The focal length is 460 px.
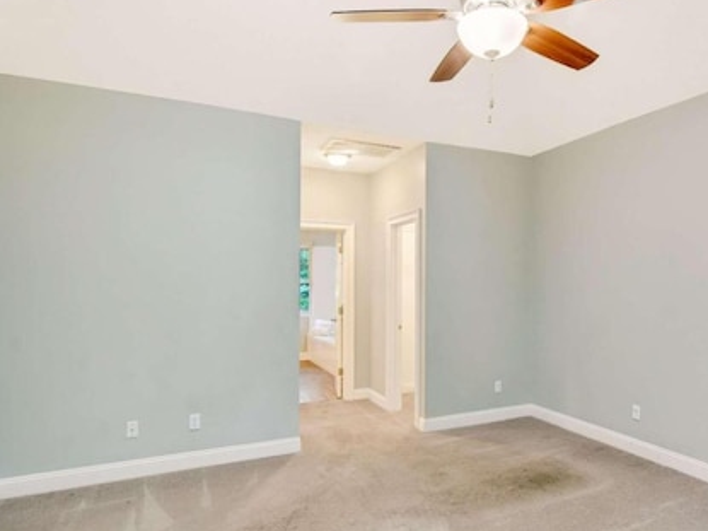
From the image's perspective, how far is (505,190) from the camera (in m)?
4.80

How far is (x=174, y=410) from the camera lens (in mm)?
3638

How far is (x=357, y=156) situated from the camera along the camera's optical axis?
16.3 feet

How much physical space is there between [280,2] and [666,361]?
390cm

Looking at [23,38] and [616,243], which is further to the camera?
[616,243]

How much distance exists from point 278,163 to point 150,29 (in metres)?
1.25

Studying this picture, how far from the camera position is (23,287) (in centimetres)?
335

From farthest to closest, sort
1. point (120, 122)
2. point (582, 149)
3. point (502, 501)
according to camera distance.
point (582, 149) → point (120, 122) → point (502, 501)

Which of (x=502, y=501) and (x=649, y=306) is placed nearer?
(x=502, y=501)

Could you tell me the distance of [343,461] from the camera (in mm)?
3727

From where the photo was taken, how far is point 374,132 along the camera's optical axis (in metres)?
4.27

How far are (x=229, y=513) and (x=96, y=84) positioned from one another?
309 cm

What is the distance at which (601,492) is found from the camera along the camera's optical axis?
3024 millimetres

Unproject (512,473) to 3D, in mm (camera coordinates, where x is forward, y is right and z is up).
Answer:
(3385, 1233, -1602)

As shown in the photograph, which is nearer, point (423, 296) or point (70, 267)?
point (70, 267)

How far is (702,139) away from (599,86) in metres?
0.87

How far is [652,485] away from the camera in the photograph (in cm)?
307

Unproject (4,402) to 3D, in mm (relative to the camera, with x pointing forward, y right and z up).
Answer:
(3290, -2313, -920)

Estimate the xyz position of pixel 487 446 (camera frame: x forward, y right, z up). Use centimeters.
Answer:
(398, 121, -162)

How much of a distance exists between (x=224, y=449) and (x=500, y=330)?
2879mm

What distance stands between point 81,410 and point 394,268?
3.14m

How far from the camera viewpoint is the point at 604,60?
333cm

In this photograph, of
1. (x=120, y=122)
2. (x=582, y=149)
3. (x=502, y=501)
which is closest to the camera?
(x=502, y=501)
